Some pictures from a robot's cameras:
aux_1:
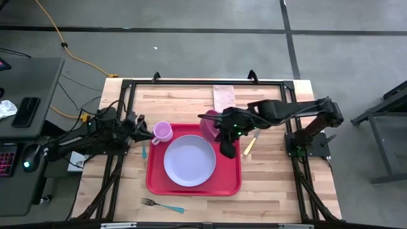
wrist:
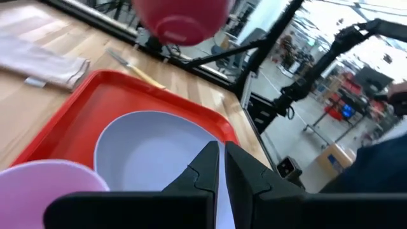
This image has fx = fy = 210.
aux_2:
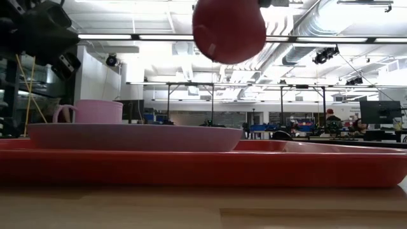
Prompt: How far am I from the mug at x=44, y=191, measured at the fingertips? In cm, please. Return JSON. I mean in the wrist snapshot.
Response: {"estimate_cm": 16.4}

